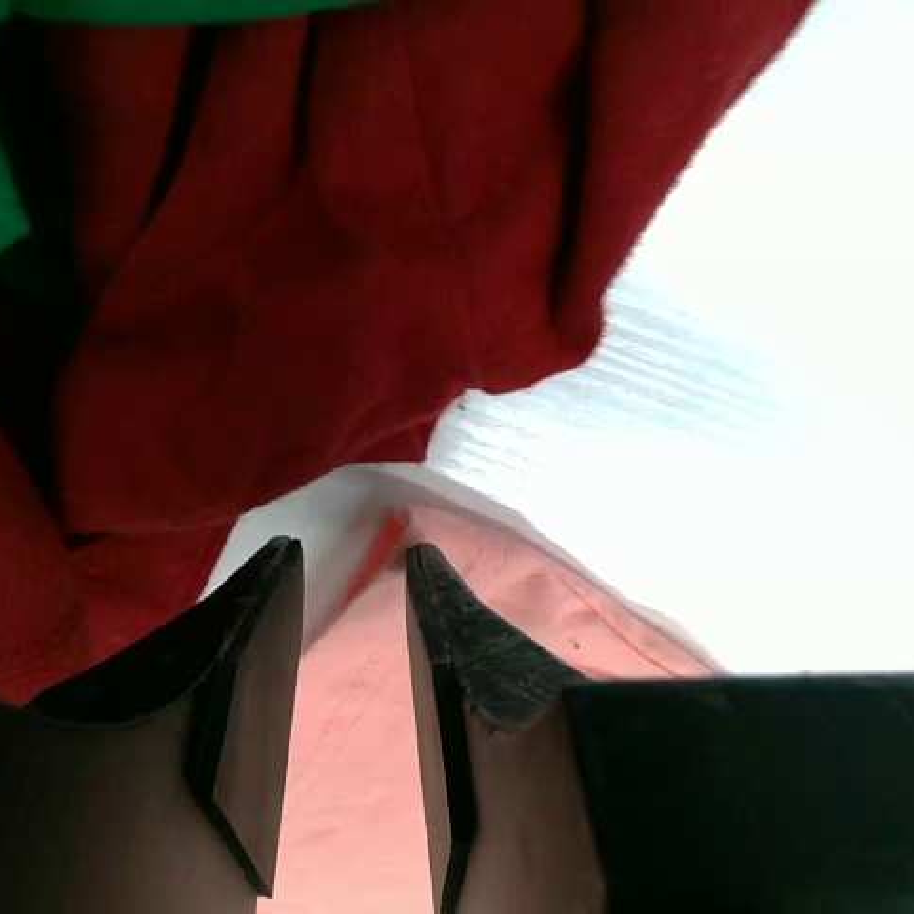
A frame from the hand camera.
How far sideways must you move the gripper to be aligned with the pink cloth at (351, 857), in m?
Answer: 0.004 m left.
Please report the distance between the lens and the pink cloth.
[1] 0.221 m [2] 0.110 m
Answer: 1
